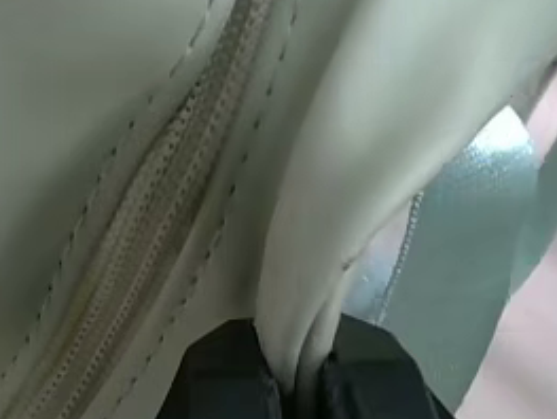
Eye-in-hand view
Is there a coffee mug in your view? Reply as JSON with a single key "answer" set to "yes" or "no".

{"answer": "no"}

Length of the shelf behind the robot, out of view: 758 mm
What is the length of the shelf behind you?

The shelf behind me is 758 mm long.

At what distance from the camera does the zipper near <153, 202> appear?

About 9.7 centimeters.

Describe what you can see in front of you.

I see a close-up of smooth, pale grey-green material with a zipper running diagonally on the left, lined by rows of stitching. Dark gripper fingers at the bottom are pinching a fold of the material. On the right there is a shiny grey-green piece and a pale pink background.

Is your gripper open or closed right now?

Closed on a fold of material

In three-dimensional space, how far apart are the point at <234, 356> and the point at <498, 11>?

Somewhere around 4.9 centimeters.

